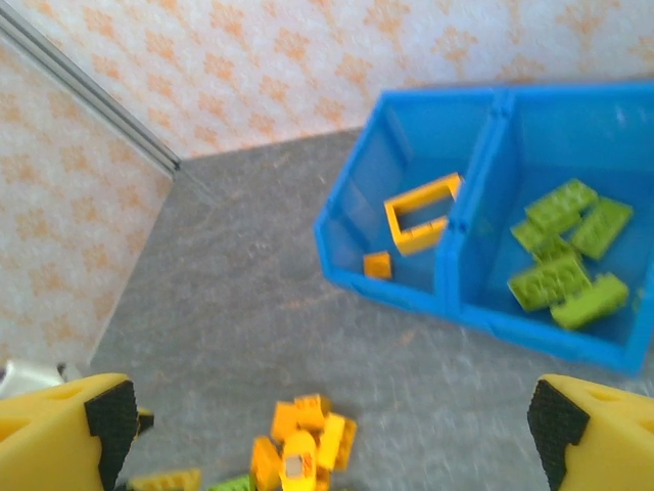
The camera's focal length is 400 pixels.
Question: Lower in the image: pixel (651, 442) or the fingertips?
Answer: Pixel (651, 442)

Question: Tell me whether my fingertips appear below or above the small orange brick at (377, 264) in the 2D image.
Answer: Below

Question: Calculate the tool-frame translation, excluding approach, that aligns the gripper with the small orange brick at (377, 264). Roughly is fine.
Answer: Right 2 in; down 7 in

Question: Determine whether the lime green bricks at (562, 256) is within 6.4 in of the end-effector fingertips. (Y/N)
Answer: N

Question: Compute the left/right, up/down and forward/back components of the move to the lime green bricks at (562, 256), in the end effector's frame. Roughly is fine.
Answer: Right 9 in; down 4 in; forward 10 in

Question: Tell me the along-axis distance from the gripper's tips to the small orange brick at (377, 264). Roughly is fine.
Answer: 14 in

